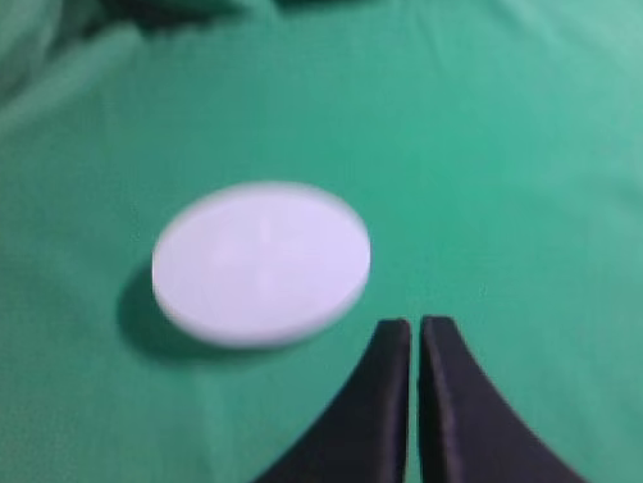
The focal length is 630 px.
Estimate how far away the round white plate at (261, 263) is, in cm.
34.7
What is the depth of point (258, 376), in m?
0.299
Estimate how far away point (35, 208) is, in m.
0.422
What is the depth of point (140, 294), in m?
0.350
